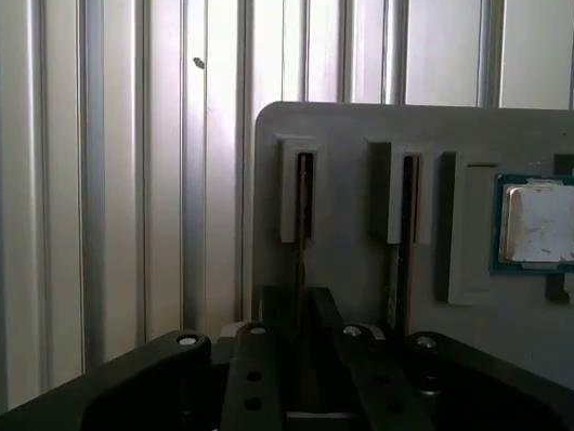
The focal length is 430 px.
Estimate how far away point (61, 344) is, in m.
0.171
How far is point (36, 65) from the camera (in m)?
0.164
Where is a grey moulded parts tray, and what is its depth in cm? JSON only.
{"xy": [431, 195], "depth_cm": 15.1}
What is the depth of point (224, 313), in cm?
17.3
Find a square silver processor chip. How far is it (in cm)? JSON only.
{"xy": [542, 224], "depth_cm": 15.8}
